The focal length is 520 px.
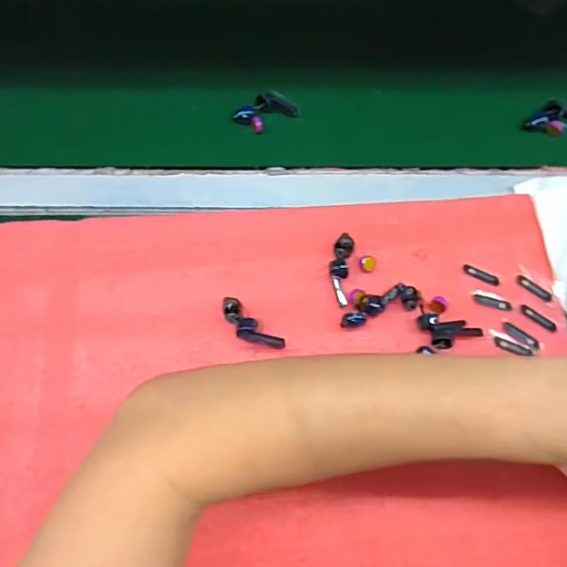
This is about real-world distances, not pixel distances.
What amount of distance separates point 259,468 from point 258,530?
119 mm

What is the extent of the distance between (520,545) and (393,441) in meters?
0.168

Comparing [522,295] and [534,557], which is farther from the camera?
[522,295]

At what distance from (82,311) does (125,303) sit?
29mm

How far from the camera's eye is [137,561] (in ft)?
0.635

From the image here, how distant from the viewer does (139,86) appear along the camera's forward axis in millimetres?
866

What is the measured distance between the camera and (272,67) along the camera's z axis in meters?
0.917

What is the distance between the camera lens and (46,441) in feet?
1.085

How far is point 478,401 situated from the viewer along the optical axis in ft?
0.692

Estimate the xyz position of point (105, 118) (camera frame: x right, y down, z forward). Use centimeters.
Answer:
(-29.8, -27.7, 85.1)

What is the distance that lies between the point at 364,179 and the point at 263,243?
0.102 m

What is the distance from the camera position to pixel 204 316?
0.357m

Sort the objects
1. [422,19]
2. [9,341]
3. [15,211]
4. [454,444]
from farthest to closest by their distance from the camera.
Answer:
[422,19]
[15,211]
[9,341]
[454,444]

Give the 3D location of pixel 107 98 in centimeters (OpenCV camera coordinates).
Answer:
(-29.4, -30.7, 84.7)

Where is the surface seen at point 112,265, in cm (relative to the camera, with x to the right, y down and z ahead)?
(-12.3, -1.3, 36.9)

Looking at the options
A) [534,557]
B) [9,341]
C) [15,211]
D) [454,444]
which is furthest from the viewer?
[15,211]

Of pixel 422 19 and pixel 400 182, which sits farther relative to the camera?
pixel 422 19

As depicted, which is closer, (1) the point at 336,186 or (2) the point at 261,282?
(2) the point at 261,282

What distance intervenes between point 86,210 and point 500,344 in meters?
0.322

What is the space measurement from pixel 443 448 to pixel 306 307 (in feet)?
0.547

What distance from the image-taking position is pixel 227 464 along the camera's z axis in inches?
8.62

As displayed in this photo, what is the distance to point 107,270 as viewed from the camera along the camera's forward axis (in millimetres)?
367

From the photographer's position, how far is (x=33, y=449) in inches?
12.91
